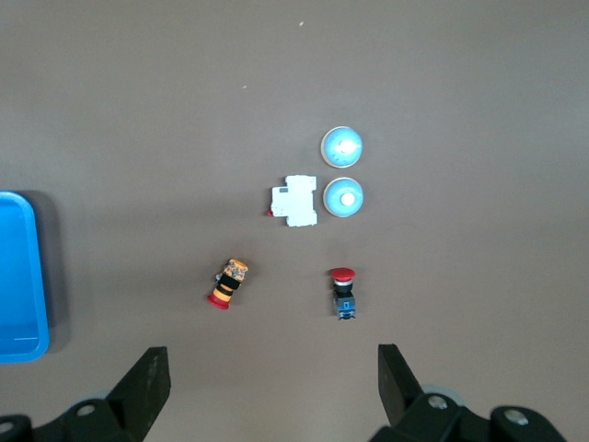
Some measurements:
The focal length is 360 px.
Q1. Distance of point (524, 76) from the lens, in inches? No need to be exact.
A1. I'd estimate 23 in.

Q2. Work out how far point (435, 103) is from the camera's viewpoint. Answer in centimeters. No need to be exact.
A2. The depth is 57 cm.

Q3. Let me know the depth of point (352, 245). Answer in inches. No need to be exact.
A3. It's about 23 in away.

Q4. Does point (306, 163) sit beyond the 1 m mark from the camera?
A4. No.

